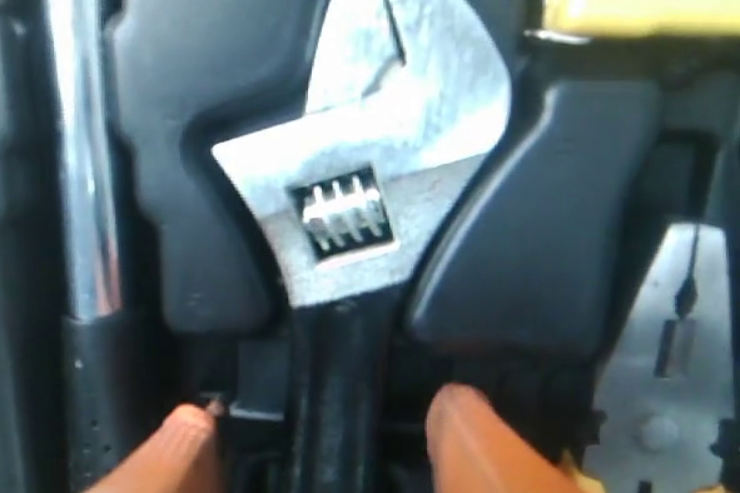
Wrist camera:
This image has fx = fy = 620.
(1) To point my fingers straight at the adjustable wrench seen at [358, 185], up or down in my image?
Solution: up
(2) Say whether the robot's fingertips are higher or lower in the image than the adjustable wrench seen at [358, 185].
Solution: lower
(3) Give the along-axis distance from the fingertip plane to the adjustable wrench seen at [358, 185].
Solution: 14 millimeters
